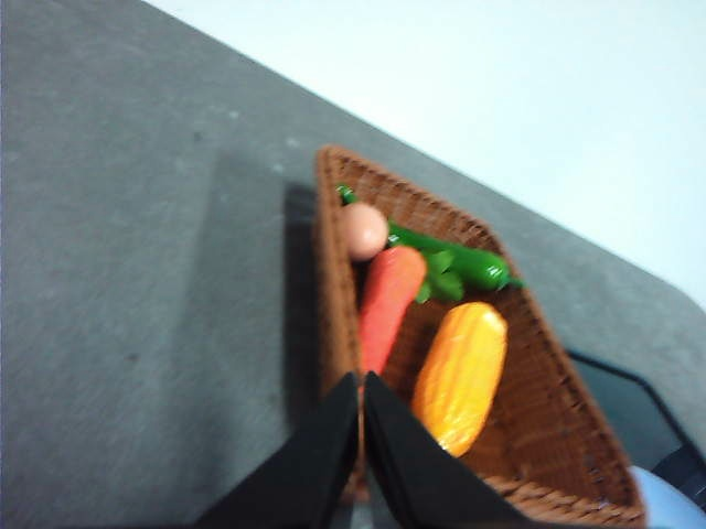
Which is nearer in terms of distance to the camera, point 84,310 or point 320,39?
point 84,310

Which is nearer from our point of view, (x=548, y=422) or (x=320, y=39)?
(x=548, y=422)

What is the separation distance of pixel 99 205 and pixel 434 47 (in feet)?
1.807

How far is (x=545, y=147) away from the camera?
84.1 centimetres

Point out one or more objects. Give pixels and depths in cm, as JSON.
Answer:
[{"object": "green vegetable", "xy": [464, 265], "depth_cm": 41.5}, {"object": "small pink fruit", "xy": [363, 230], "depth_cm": 37.0}, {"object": "carrot", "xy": [385, 302], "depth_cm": 32.0}]

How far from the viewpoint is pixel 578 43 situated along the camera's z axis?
739mm

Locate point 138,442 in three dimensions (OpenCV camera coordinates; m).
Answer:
(-0.095, 0.076, 0.216)

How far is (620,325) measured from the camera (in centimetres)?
69.0

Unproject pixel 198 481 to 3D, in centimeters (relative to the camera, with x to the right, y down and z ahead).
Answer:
(-7.1, 9.3, 21.7)

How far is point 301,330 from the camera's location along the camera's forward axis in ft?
1.071

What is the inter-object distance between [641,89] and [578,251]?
27.5 centimetres

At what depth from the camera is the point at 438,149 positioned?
31.97 inches

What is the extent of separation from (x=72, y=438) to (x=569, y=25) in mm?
781

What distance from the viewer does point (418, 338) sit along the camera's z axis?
0.372m

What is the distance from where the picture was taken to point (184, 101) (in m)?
0.477

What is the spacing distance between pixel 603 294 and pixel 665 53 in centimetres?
38.4

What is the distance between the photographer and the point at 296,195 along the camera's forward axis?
1.513ft

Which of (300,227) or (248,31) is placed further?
(248,31)
